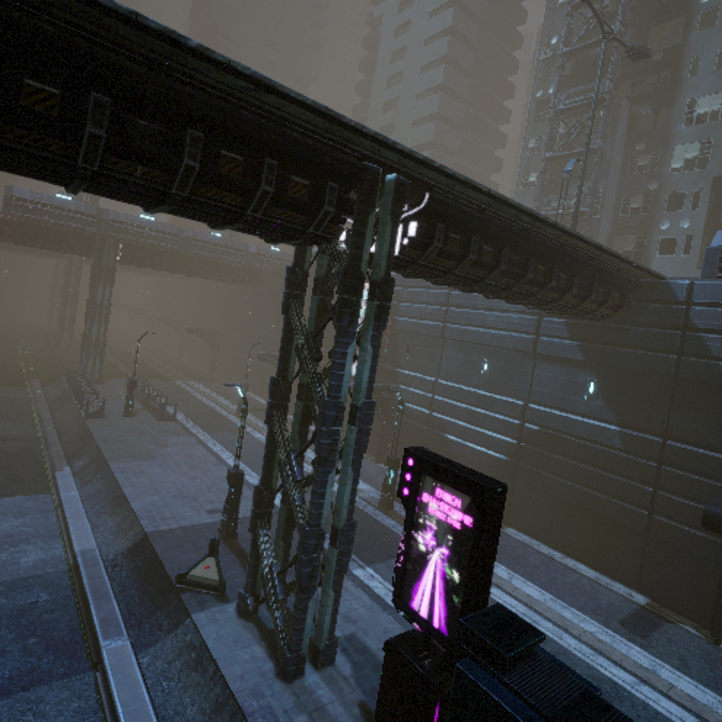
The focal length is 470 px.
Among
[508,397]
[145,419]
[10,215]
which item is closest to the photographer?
[508,397]

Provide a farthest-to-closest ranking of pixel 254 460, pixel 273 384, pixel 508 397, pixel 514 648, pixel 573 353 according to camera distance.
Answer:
pixel 254 460 > pixel 508 397 > pixel 573 353 > pixel 273 384 > pixel 514 648

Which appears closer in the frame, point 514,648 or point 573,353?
point 514,648

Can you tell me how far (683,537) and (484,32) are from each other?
54.9m

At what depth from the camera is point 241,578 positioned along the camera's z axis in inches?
599

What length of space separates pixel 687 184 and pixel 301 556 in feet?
109

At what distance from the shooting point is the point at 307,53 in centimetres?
7072

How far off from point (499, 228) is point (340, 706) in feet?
39.7

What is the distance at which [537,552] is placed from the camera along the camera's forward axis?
19.8 meters

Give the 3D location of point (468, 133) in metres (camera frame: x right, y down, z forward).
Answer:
(12.73, -26.70, 52.91)

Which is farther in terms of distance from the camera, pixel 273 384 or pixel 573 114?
pixel 573 114

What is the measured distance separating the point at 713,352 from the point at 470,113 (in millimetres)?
44641

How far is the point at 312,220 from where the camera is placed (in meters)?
9.50

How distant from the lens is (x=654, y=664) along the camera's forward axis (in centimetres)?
1349

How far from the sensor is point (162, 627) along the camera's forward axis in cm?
1358

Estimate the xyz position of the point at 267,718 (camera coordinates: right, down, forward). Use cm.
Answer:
(-193, 751, 1029)

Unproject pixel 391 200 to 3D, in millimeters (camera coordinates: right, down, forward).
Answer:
(737, -3753, 10706)

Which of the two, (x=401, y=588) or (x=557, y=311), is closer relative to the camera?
(x=401, y=588)

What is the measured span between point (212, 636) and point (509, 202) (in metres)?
13.3

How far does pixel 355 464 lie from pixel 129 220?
3525 centimetres

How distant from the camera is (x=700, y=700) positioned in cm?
1229

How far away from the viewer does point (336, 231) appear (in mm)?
9923

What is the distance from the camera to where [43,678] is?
39.4 ft
